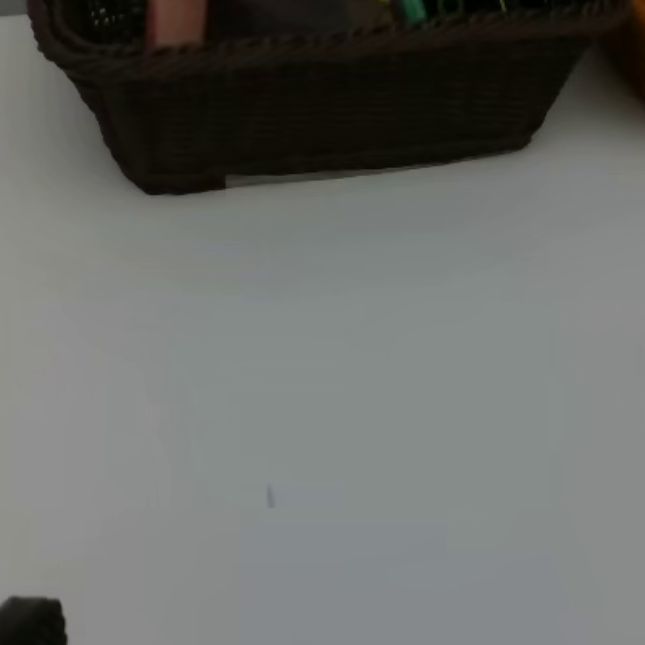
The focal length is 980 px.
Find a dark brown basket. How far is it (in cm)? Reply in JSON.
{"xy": [445, 89], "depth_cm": 50.3}
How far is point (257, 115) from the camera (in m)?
0.495
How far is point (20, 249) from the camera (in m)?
0.511
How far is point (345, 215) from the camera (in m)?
0.540
